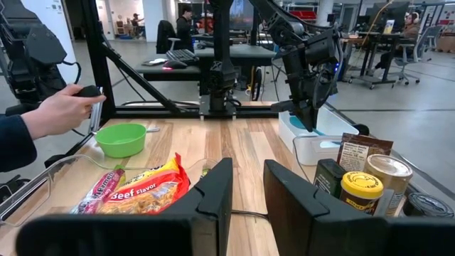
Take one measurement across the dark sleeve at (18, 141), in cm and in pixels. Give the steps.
True size ≈ 8.8 cm
Edge pixels: (18, 115), (18, 168)
Size in pixels = 168 − 115 = 53 px
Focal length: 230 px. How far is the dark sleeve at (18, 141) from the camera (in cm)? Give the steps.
Depth = focal length × true size ÷ size in pixels = 230 × 8.8 ÷ 53 = 38.2 cm
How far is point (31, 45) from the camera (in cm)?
66.1
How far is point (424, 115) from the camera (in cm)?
324.2
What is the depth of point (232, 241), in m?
0.354
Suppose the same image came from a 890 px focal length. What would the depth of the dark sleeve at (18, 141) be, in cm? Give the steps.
Depth = focal length × true size ÷ size in pixels = 890 × 8.8 ÷ 53 = 147.8 cm
